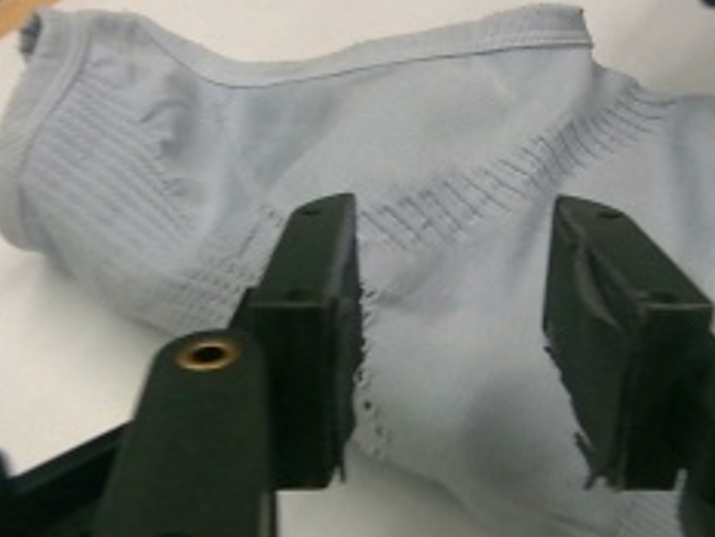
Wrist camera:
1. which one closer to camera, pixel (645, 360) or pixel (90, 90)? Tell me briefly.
I'd say pixel (645, 360).
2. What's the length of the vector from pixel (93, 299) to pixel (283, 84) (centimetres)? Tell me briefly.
I get 9.9 cm.
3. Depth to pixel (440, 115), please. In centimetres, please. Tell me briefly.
Its depth is about 21.4 cm.
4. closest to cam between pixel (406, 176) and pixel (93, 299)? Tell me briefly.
Pixel (406, 176) is closer to the camera.
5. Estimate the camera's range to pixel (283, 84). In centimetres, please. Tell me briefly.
It's about 23.1 cm away.
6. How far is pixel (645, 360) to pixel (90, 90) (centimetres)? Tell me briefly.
approx 20.0 cm
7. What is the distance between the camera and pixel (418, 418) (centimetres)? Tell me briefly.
That's 15.4 cm.
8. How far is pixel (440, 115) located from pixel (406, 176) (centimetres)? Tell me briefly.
Around 2.7 cm.
